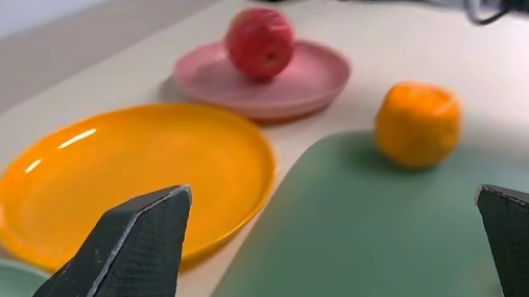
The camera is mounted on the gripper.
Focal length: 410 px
<question>Moving the apple only sideways to close the gap with the orange fruit at (x=417, y=121), does it go left or right?</question>
<answer>right</answer>
<question>If a level laser beam moves downward across the image from its top, which of the orange fruit at (x=417, y=121) or the apple does it cross first?</question>
<answer>the apple</answer>
<question>Suppose someone at the camera is told the orange fruit at (x=417, y=121) is leftward of the apple. Were they told the truth?</question>
<answer>no</answer>
